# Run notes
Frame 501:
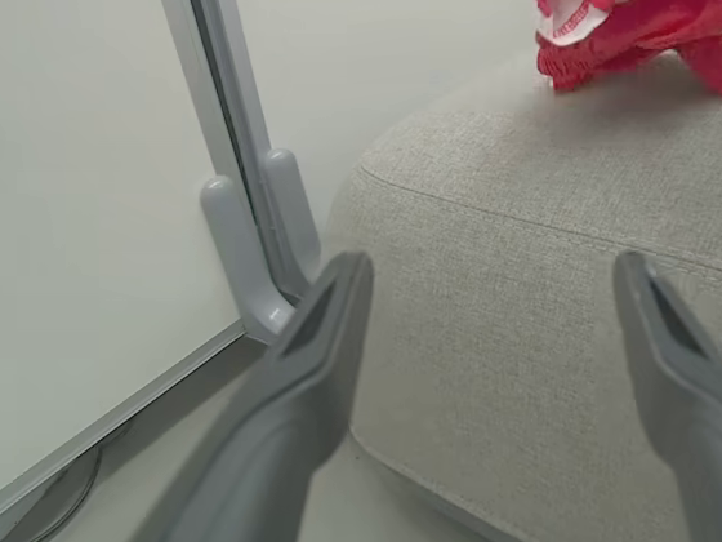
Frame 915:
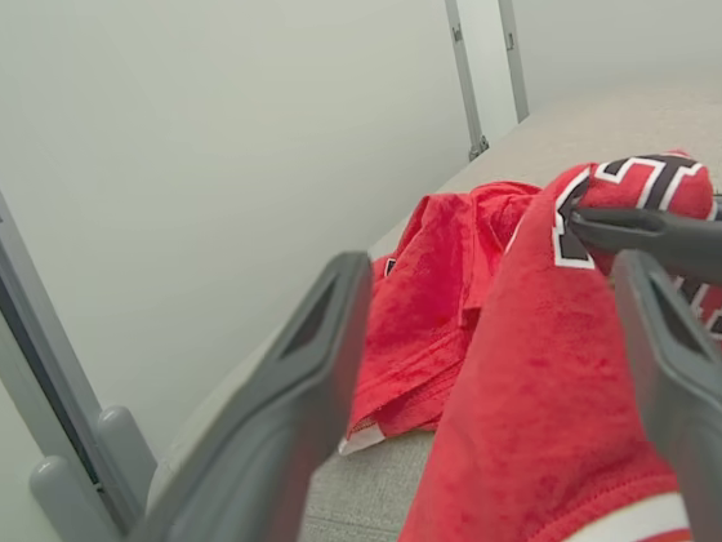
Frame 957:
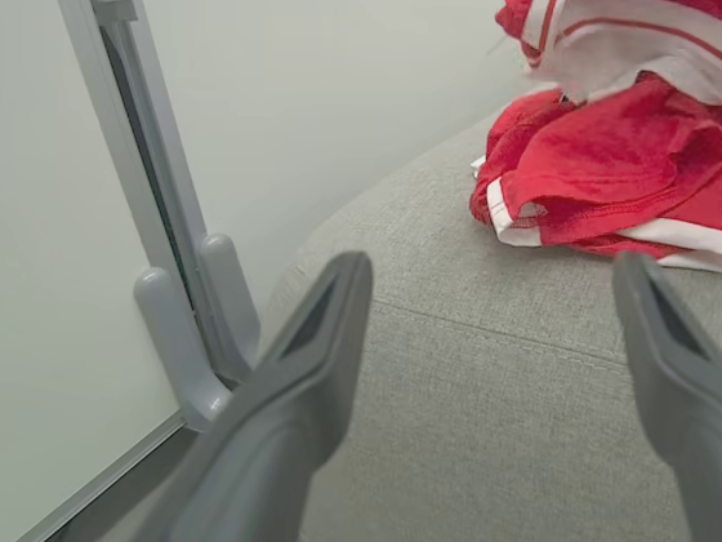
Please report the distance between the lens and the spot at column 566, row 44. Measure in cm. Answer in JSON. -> {"estimate_cm": 33.0}
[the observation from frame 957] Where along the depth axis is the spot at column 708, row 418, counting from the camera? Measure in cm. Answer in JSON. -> {"estimate_cm": 6.5}
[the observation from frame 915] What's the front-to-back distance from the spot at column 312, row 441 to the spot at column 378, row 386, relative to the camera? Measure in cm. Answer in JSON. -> {"estimate_cm": 29.3}
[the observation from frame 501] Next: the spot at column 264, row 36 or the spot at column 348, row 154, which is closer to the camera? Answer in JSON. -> {"estimate": "spot at column 264, row 36"}
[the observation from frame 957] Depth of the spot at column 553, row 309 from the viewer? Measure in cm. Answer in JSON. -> {"estimate_cm": 31.4}
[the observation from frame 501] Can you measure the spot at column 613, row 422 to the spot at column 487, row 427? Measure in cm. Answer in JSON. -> {"estimate_cm": 9.0}
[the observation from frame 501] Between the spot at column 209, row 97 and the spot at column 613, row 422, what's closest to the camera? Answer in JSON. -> {"estimate": "spot at column 613, row 422"}
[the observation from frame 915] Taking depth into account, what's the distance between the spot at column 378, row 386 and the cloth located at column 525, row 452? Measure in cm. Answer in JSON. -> {"estimate_cm": 21.7}
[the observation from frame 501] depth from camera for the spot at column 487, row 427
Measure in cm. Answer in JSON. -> {"estimate_cm": 36.8}
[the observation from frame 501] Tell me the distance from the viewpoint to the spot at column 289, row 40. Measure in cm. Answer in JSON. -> {"estimate_cm": 68.5}
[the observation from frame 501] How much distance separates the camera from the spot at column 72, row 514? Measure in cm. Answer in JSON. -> {"estimate_cm": 67.5}
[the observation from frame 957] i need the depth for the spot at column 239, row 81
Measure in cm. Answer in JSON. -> {"estimate_cm": 71.3}
